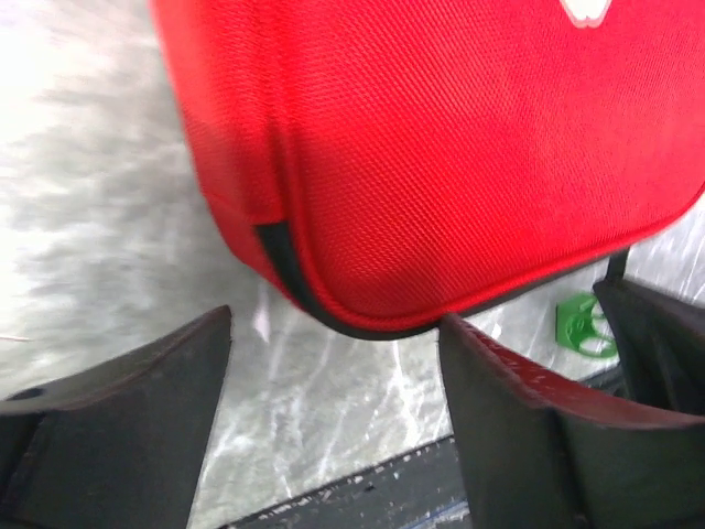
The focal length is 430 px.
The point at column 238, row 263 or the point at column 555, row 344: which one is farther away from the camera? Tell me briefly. Looks like the point at column 555, row 344.
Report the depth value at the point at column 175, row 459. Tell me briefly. Around 10.3 cm.
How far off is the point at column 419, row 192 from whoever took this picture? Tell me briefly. 13.2 cm from the camera.
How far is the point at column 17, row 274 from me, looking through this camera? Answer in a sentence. I'd say 16.2 cm.
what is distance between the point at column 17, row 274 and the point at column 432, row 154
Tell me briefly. Around 15.9 cm, point to point.
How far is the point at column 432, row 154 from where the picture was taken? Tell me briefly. 13.1 cm, roughly.
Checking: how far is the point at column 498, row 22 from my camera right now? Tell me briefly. Close to 13.2 cm.
